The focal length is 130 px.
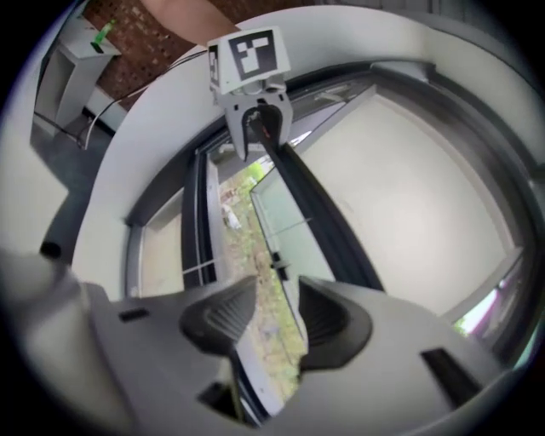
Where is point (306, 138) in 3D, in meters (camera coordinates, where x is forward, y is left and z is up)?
(0.481, -0.131, 0.321)

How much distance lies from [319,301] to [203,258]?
22.3 cm

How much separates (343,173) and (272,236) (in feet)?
1.22

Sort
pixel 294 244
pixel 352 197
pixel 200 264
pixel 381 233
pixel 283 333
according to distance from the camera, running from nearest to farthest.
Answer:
1. pixel 200 264
2. pixel 381 233
3. pixel 352 197
4. pixel 294 244
5. pixel 283 333

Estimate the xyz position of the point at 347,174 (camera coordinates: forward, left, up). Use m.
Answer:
(0.402, -0.255, 0.140)

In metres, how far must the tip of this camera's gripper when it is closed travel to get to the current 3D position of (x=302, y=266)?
0.37

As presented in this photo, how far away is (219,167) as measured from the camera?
0.52 m

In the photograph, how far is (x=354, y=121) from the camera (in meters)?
0.40

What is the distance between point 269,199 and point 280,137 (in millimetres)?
405

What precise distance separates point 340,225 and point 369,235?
28.5cm

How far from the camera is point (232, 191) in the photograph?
7.475ft

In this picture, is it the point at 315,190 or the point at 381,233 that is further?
the point at 381,233

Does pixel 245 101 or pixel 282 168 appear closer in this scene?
pixel 245 101

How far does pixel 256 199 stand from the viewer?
0.63m

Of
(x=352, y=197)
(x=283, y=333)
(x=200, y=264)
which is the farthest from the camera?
(x=283, y=333)

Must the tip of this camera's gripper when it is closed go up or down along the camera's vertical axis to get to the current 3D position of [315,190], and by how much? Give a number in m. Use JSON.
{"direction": "up", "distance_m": 0.088}

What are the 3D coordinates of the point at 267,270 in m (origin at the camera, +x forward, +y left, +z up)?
(1.661, 0.097, -0.756)

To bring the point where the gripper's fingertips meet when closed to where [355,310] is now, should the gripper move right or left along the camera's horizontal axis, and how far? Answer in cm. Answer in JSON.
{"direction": "right", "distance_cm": 5.0}

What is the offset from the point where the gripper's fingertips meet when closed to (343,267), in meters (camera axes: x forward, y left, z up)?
(0.019, -0.083, -0.005)

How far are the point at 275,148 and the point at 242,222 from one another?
186.0 cm

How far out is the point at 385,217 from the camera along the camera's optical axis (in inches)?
12.18

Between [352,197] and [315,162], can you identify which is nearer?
[352,197]

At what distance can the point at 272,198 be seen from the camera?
603mm

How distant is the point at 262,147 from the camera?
0.47 metres

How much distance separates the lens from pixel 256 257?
5.696ft

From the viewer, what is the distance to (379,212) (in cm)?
32.3

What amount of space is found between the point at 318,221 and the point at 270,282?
5.513 ft
